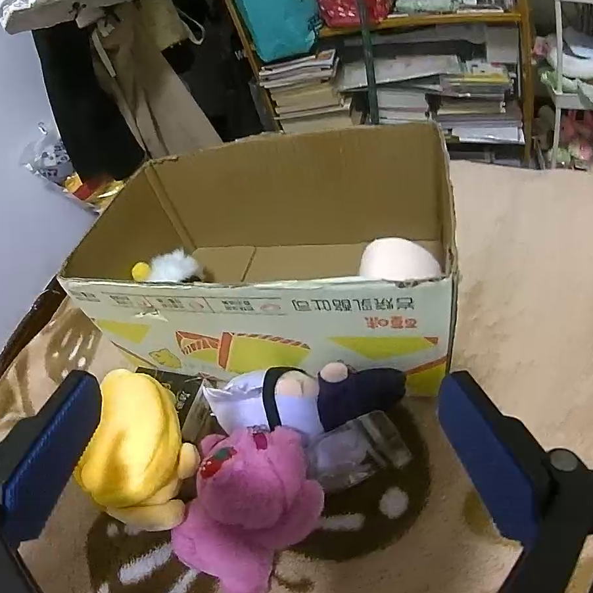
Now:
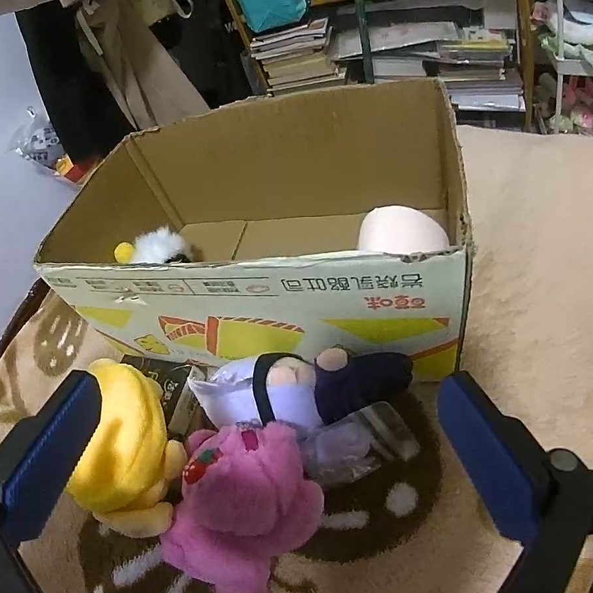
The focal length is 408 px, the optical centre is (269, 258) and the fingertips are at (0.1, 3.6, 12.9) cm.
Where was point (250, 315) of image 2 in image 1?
[261, 332]
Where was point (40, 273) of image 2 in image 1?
[65, 287]
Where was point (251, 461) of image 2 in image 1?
[261, 459]
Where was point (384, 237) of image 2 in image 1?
[383, 265]
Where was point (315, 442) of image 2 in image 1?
[316, 448]
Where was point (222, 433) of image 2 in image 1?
[234, 435]
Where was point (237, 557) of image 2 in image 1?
[243, 550]
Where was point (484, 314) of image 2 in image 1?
[472, 337]
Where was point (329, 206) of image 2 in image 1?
[334, 236]
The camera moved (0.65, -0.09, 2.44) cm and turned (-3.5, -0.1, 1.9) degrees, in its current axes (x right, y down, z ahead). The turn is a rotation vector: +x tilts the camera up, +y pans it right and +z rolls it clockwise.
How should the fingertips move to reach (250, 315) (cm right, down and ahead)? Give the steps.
Match in image 1: (261, 332)
Lens distortion: small
Corrected for the turn = (261, 332) rotated by (3.5, 0.1, -1.9) degrees = (264, 307)
Shift in x = 264 - 250 = 14 px
Pixels from centre = 264 - 269 = -5 px
Depth = (focal length × move right - pixels from centre × move ahead) / shift = (408 × 0.65 - (-5) × 2.44) / 14 = (265.2 - (-12.2)) / 14 = 277.4 / 14 = 19.8 cm
Right of the camera = (x - centre x) × depth / focal length = (250 - 269) × 19.8 / 408 = -0.9 cm
Down from the camera = (y - centre y) × depth / focal length = (315 - 258) × 19.8 / 408 = 2.8 cm
From the fingertips = (right, down, depth) - fingertips = (-0.9, 2.8, 19.8) - (0.1, 3.6, 12.9) = (-1.0, -0.8, 6.9) cm
Between the fingers? no
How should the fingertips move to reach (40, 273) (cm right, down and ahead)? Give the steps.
Match in image 1: (65, 287)
Lens distortion: too large to triangulate
Estimated depth ≈ 22.5 cm
Right of the camera ≈ -14.3 cm
Down from the camera ≈ 0.9 cm
From the fingertips = (right, down, depth) - fingertips = (-14.3, 0.9, 22.5) - (0.1, 3.6, 12.9) = (-14.4, -2.7, 9.6) cm
Between the fingers? no
